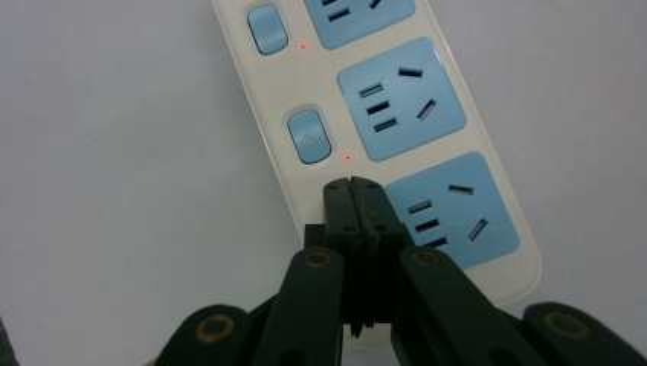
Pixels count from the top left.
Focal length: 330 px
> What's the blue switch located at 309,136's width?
1.2 cm
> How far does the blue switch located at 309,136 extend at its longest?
1.9 cm
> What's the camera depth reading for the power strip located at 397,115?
11.3 cm
